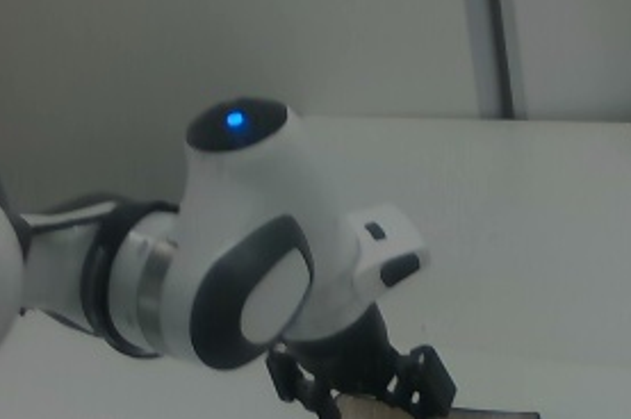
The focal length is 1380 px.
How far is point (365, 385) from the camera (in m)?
1.079
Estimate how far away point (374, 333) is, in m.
1.045
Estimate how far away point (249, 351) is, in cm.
90.7
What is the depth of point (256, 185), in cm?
89.0
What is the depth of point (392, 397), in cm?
108.7
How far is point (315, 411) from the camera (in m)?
1.150
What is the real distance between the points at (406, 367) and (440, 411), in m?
0.047
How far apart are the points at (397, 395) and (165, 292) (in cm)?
26.6
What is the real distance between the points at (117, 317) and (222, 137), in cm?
13.7
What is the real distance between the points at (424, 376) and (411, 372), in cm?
1.1
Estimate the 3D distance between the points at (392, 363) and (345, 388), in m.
0.056
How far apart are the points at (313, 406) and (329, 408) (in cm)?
2.4
